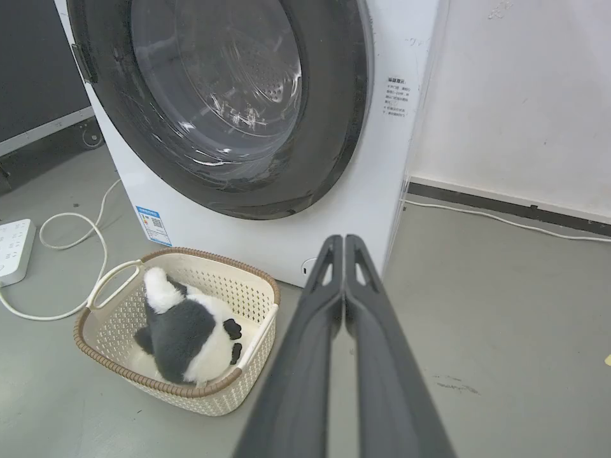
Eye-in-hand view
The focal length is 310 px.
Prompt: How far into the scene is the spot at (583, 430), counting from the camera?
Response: 486 millimetres

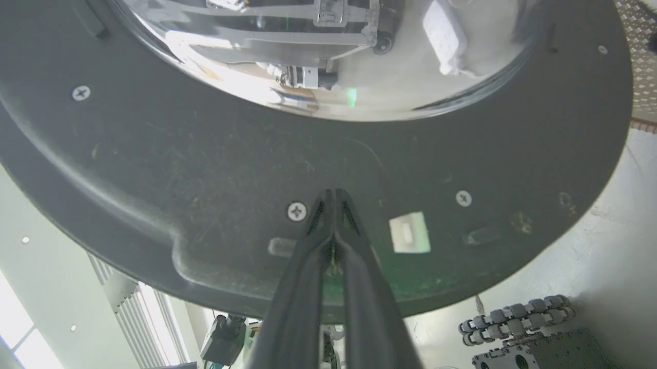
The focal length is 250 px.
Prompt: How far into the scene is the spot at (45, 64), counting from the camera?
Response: 123 millimetres

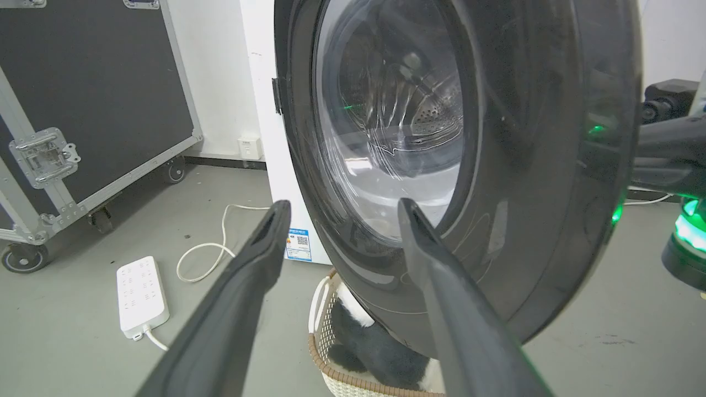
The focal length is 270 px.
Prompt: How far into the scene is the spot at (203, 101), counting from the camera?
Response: 1175 millimetres

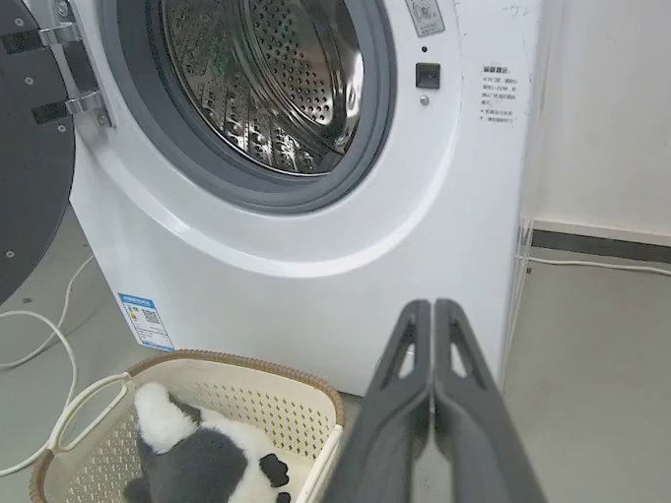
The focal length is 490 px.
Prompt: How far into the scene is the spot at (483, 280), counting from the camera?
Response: 505 millimetres

